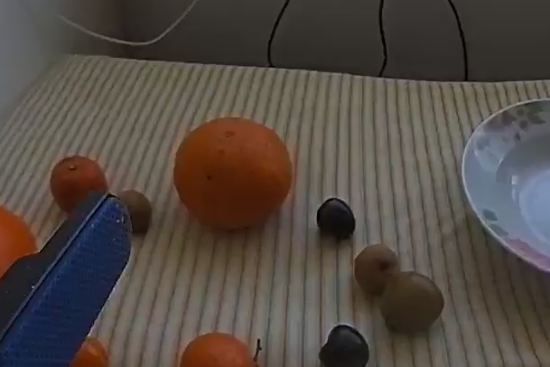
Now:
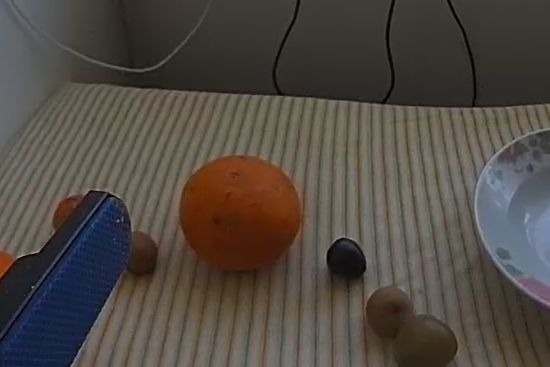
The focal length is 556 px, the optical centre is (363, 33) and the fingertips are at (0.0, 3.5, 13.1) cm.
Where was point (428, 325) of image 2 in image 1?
[415, 281]
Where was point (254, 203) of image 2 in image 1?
[246, 160]
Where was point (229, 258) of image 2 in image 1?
[221, 215]
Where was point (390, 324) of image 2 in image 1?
[377, 281]
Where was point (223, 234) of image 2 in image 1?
[215, 188]
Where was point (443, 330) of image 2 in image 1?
[430, 286]
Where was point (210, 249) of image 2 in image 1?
[202, 205]
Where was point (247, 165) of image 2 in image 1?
[240, 126]
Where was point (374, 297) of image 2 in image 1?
[362, 255]
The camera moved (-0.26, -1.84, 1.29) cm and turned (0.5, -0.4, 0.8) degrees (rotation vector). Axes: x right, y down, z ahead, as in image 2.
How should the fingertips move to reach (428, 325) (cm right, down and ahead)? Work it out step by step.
Same point in image 1: (415, 281)
Lens distortion: too large to triangulate
Estimated depth ≈ 24.9 cm
Right of the camera ≈ 3.2 cm
Down from the camera ≈ 14.6 cm
Offset = (right, down, depth) - fingertips = (3.2, 14.6, 24.9) - (0.0, 3.5, 13.1) = (3.2, 11.1, 11.8) cm
Between the fingers? no
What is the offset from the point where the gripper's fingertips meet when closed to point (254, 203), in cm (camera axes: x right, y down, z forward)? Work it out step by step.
Same point in image 1: (246, 160)
Lens distortion: too large to triangulate
Estimated depth ≈ 29.3 cm
Right of the camera ≈ -6.1 cm
Down from the camera ≈ 9.4 cm
Offset = (right, down, depth) - fingertips = (-6.1, 9.4, 29.3) - (0.0, 3.5, 13.1) = (-6.1, 5.9, 16.2) cm
Between the fingers? no
